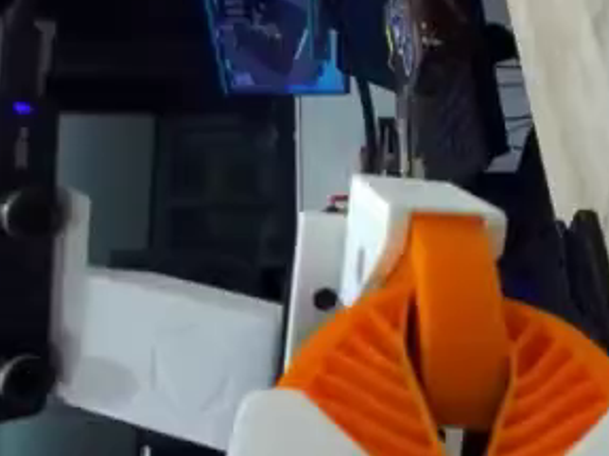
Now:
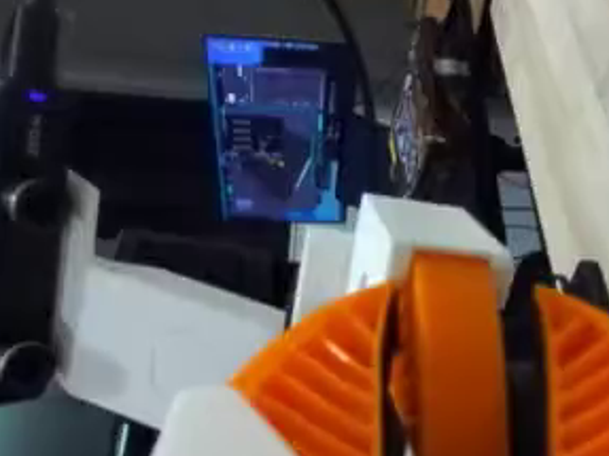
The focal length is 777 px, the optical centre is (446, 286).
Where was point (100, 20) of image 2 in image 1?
out of view
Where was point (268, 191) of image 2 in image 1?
[267, 67]
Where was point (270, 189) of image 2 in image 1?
[269, 65]
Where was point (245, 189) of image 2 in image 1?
[242, 65]
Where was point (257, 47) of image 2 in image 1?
out of view
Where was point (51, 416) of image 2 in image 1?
hidden
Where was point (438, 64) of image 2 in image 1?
out of view
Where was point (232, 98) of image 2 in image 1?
out of view
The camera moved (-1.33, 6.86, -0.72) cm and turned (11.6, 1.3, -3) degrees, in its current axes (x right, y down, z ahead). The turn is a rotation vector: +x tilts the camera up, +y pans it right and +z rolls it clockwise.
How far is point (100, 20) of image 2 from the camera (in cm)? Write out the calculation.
Same point in image 1: out of view, so can't triangulate
Depth: about 276.9 cm
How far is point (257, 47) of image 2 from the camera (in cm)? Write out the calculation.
Same point in image 1: out of view, so can't triangulate
Depth: about 170.4 cm
